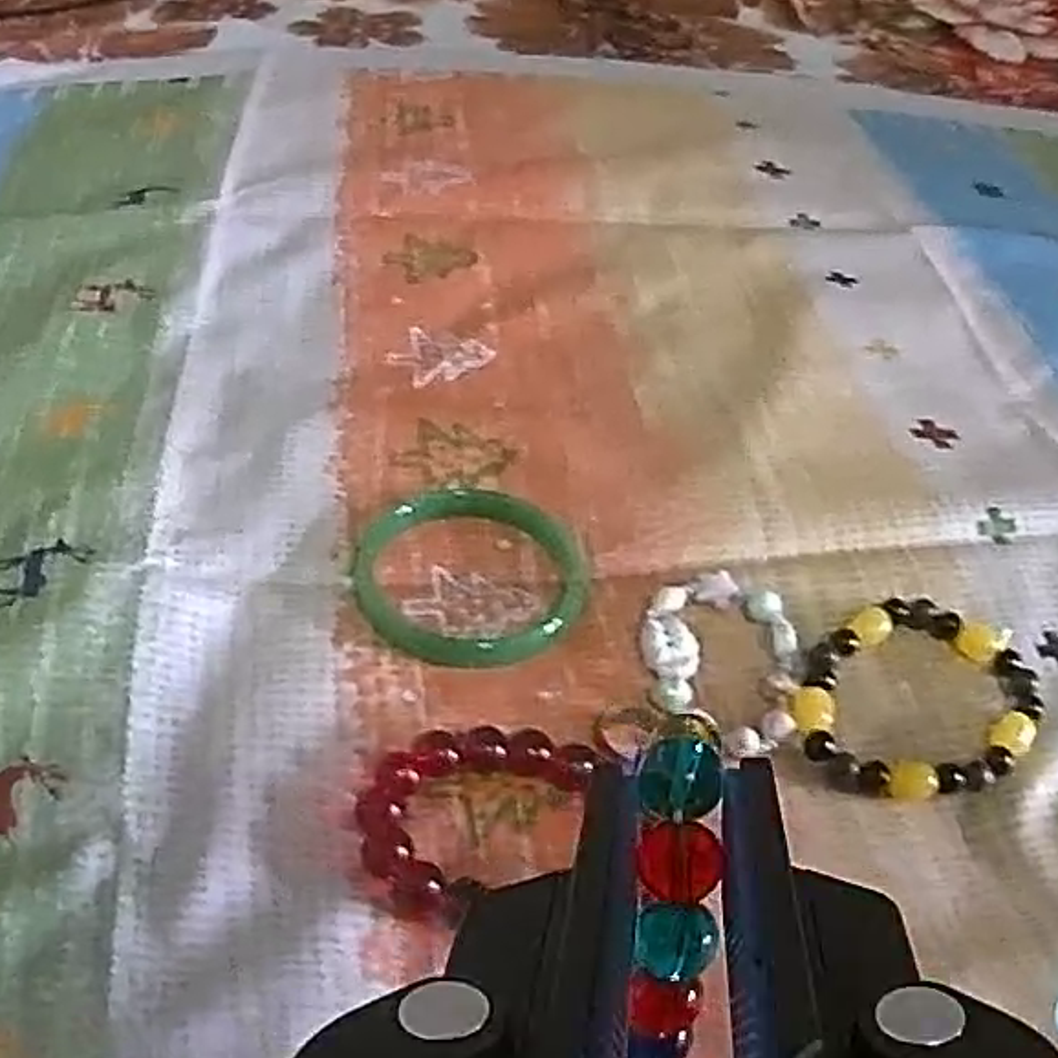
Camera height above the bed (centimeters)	26.3
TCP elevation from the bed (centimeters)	14.9
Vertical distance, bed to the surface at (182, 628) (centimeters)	0.0
